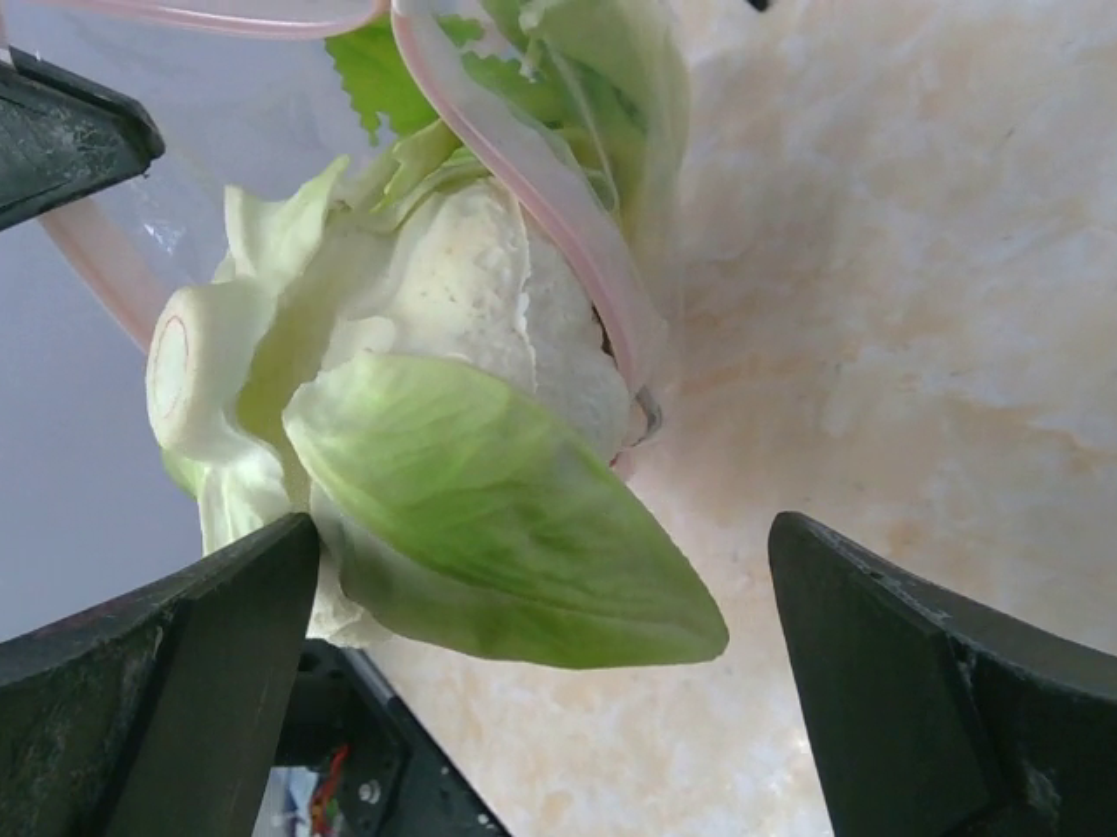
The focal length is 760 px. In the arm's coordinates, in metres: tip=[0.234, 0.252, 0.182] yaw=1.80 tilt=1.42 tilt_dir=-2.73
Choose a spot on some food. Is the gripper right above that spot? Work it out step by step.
Food: pixel (386, 384)
Spot straight below the gripper: (544, 527)
Offset right in the image ≈ 0.007 m, ignoring height (the point only appears left of the landing spot because of the viewpoint)
Offset up in the image ≈ 0.014 m
Image right, in the arm's axes = (cos(yaw), sin(yaw)) = (cos(1.80), sin(1.80)) = (-0.227, 0.974)
Image up, in the arm's axes = (-sin(yaw), cos(yaw)) = (-0.974, -0.227)
Move = offset right · image right + offset up · image up = 0.007 · (-0.227, 0.974) + 0.014 · (-0.974, -0.227) = (-0.015, 0.004) m
New position = tip + move = (0.234, 0.252) + (-0.015, 0.004) = (0.219, 0.256) m
Length of the move = √((-0.015)² + 0.004²) = 0.016 m
Lined up (within 0.02 m)? 0.016 < 0.02, so yes
